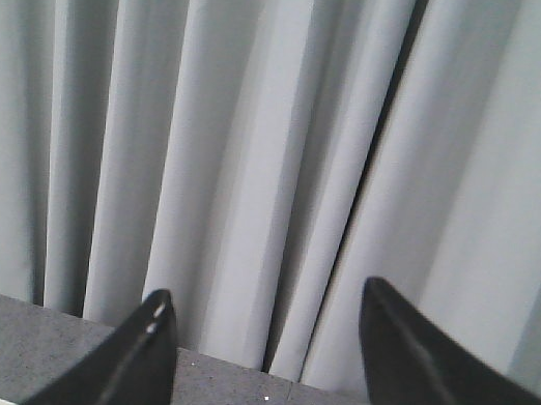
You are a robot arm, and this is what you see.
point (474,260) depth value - 639 millimetres
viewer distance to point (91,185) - 735 millimetres
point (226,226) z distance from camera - 694 millimetres
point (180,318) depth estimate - 743 millimetres
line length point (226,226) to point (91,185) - 210 millimetres
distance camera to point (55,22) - 633 millimetres
